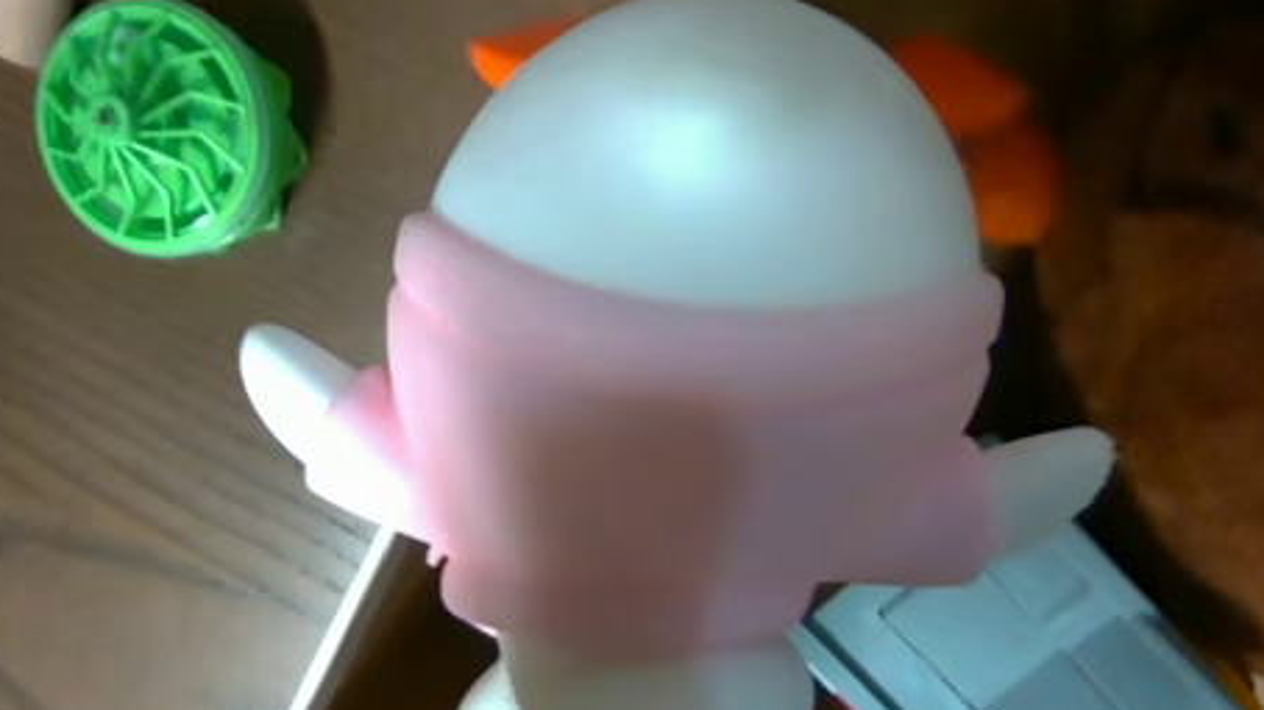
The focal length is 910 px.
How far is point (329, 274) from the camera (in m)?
0.21
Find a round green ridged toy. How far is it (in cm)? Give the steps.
Location: (174, 154)
Endpoints: (42, 156), (287, 94)
Size in the image = √((287 − 42)² + (156 − 94)²) = 253 px
Real size ≈ 5.3 cm
Depth = focal length × real size ÷ size in the image = 910 × 5.3 ÷ 253 = 19.1 cm
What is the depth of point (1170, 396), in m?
0.14
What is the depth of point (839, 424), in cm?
7.8
